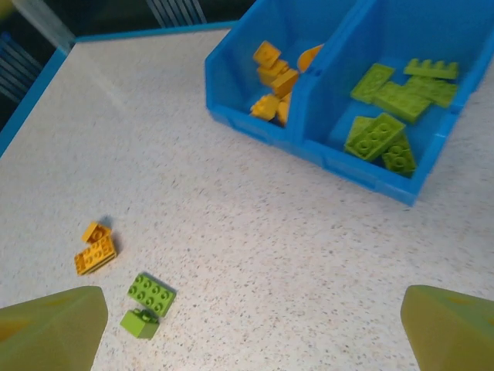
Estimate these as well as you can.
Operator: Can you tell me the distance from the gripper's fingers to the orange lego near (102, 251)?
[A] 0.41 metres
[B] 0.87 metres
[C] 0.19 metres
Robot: [A] 0.41 metres
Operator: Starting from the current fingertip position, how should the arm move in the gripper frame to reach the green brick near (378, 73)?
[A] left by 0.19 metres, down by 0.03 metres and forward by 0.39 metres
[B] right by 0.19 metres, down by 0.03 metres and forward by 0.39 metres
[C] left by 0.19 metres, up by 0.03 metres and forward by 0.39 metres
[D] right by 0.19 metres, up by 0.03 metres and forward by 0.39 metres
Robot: [D] right by 0.19 metres, up by 0.03 metres and forward by 0.39 metres
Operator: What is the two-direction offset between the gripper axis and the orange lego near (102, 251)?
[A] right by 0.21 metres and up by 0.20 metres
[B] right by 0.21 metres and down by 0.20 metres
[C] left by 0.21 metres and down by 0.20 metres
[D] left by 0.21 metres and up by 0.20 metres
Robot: [C] left by 0.21 metres and down by 0.20 metres
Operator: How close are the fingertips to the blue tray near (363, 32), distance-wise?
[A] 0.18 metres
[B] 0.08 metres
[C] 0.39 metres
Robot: [C] 0.39 metres
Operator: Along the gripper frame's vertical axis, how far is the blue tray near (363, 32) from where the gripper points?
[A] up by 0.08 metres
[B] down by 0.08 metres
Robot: [A] up by 0.08 metres
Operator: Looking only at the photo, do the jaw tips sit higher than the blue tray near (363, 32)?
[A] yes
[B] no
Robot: [B] no
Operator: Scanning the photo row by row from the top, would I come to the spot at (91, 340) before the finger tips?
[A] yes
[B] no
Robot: [B] no
